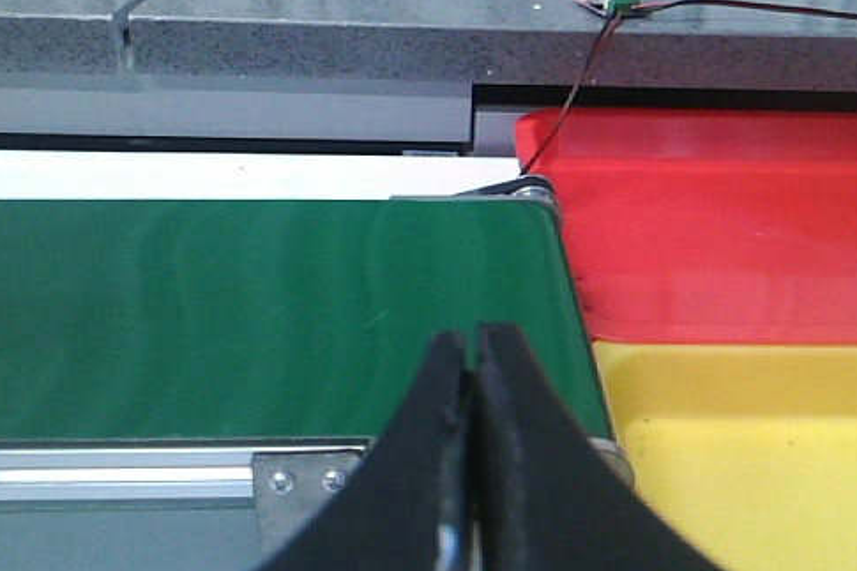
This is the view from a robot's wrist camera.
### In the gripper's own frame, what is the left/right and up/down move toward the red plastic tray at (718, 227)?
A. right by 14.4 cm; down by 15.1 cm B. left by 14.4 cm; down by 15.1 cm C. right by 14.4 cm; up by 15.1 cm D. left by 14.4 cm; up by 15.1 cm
A. right by 14.4 cm; down by 15.1 cm

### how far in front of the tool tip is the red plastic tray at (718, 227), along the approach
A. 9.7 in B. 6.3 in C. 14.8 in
C. 14.8 in

